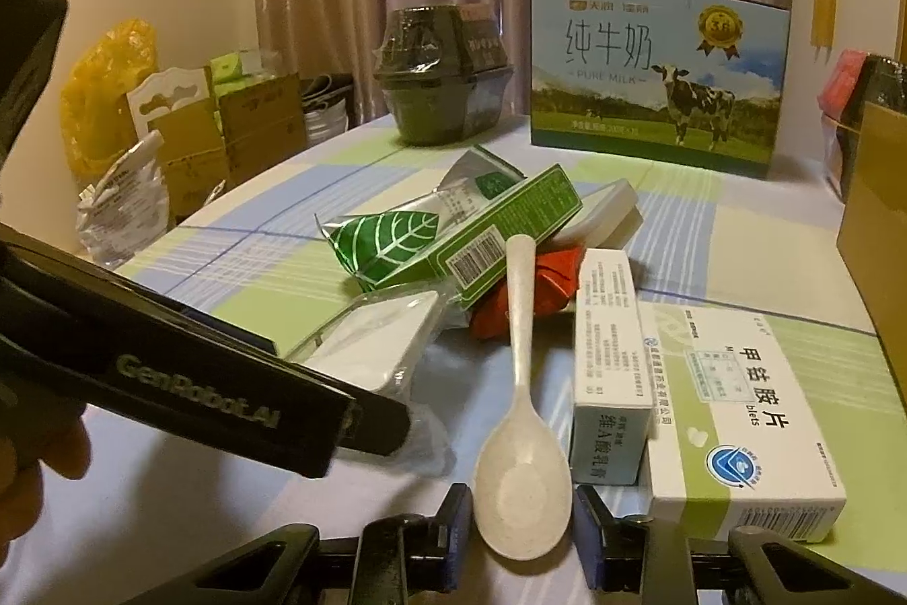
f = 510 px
### Sliding the blue milk carton case @ 659,73 straight sideways out of the frame, which way is the longer trip, left or right?
a) left
b) right
a

### Suppose a gap were cut just big enough for the blue milk carton case @ 659,73 to drop through. Could the cardboard box @ 614,398 be dropped through it?
a) no
b) yes
b

